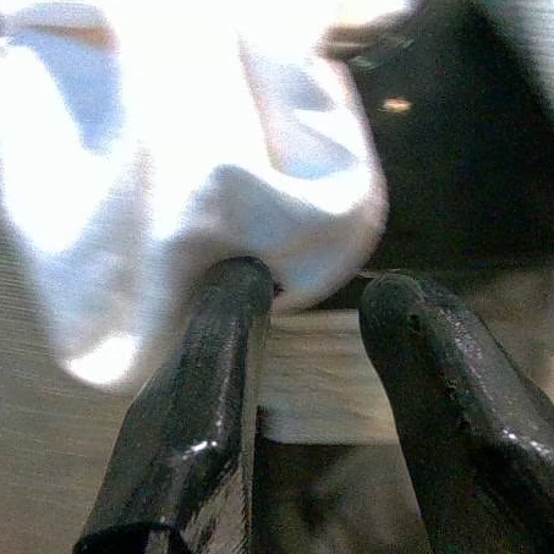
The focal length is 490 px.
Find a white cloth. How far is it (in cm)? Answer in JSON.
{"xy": [169, 151], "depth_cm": 9.6}
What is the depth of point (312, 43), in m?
0.105
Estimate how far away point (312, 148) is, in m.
0.105
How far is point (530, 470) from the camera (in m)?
0.055
